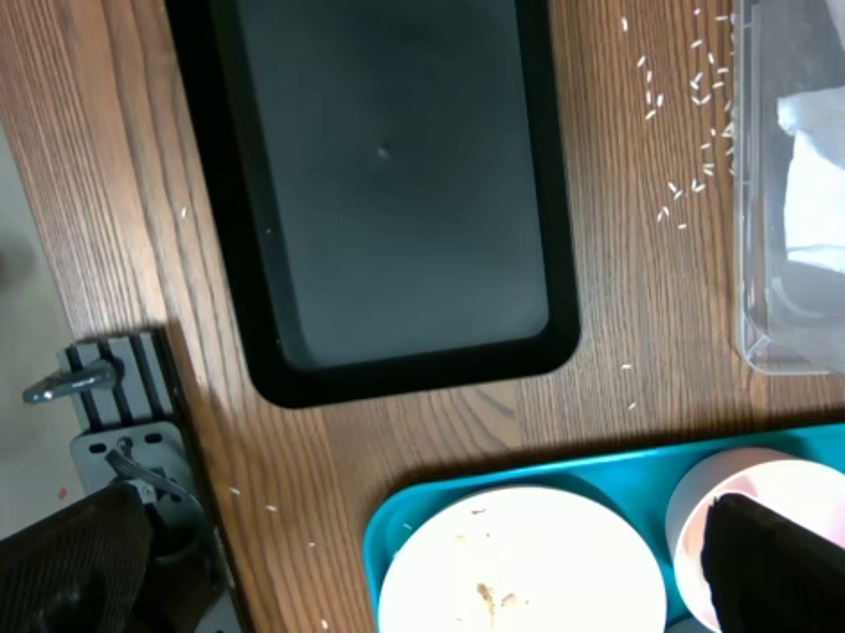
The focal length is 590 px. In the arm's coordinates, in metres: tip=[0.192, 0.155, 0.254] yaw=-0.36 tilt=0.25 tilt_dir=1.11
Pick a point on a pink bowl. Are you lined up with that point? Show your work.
Pink bowl: at (799, 488)
Going straight down, the gripper lands at: (416, 275)
Gap right in the picture ≈ 0.225 m
Gap up in the picture ≈ -0.119 m
Picture right, in the arm's axes = (cos(yaw), sin(yaw)) = (cos(-0.36), sin(-0.36)) = (0.936, -0.352)
Picture up, in the arm's axes = (-sin(yaw), cos(yaw)) = (0.352, 0.936)
Move = gap right × picture right + gap up × picture up = 0.225 × (0.936, -0.352) + (-0.119) × (0.352, 0.936) = (0.169, -0.191) m
Target = tip + move = (0.192, 0.155) + (0.169, -0.191) = (0.361, -0.036) m
Length of the move = √(0.169² + (-0.191)²) = 0.255 m
Lined up (within 0.02 m)? 0.255 ≥ 0.02, so no
